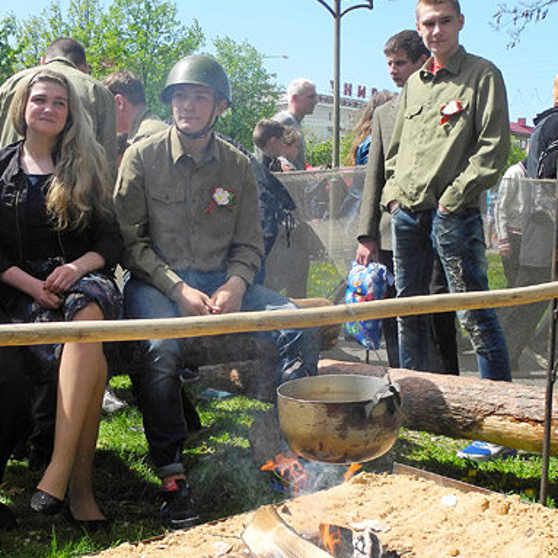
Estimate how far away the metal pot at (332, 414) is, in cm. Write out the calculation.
Opposite edges: (278, 419), (402, 419)
Physical size ≈ 38.9 cm
Size in pixels = 402 - 278 = 124 px
Focal length ≈ 860 px
Distance from the camera = focal length * physical size / size in pixels = 860 * 38.9 / 124 = 269.8 cm
